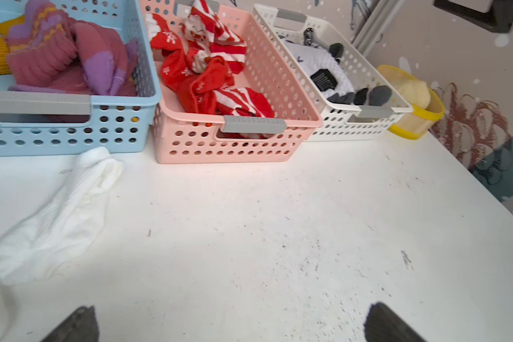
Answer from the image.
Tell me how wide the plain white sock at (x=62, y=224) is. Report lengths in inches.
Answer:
~2.1 inches
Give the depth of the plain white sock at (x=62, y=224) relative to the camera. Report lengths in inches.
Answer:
~9.4 inches
